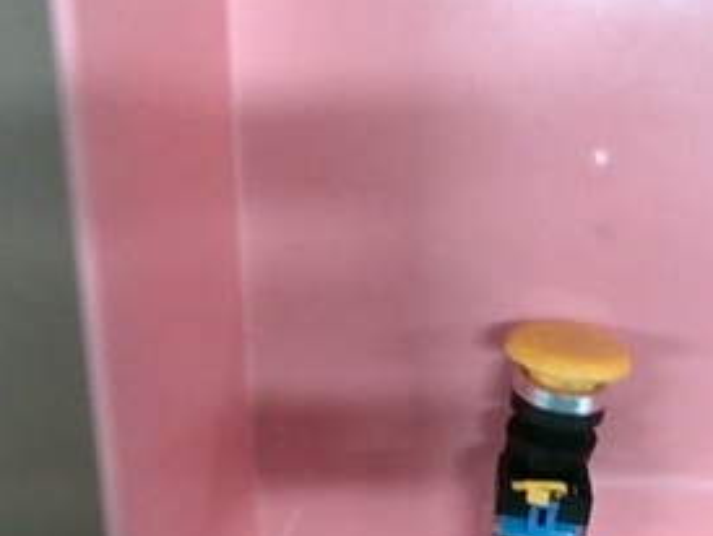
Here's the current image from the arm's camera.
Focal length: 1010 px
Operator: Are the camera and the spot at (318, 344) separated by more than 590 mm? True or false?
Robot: false
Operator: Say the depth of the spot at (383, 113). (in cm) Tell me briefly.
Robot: From the viewpoint of this photo, the spot at (383, 113) is 30.7 cm away.
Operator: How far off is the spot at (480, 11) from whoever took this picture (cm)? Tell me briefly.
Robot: The camera sees the spot at (480, 11) at a depth of 29.5 cm.
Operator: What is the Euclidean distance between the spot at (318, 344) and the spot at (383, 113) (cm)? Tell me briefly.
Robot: From the spot at (318, 344) to the spot at (383, 113) it is 7.7 cm.
